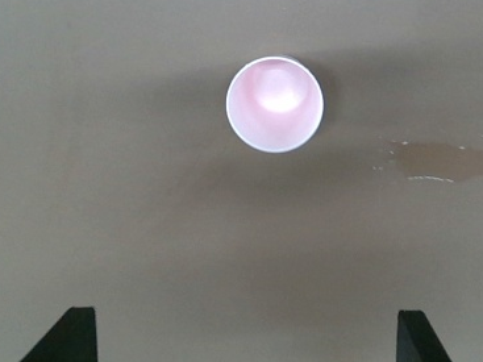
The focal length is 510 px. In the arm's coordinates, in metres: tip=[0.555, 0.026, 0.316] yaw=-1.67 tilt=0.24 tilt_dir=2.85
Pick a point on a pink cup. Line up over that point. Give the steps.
Pink cup: at (274, 104)
Going straight down, the gripper lands at: (285, 87)
Error right in the image ≈ -0.011 m
Error up in the image ≈ -0.015 m
Image right, in the arm's axes = (cos(yaw), sin(yaw)) = (cos(-1.67), sin(-1.67)) = (-0.099, -0.995)
Image up, in the arm's axes = (-sin(yaw), cos(yaw)) = (0.995, -0.099)
Move = error right · image right + error up · image up = -0.011 · (-0.099, -0.995) + (-0.015) · (0.995, -0.099) = (-0.014, 0.012) m
Target = tip + move = (0.555, 0.026) + (-0.014, 0.012) = (0.541, 0.038) m
Length of the move = √((-0.014)² + 0.012²) = 0.018 m
Lined up before the move (within 0.02 m)? 0.018 < 0.02, so yes
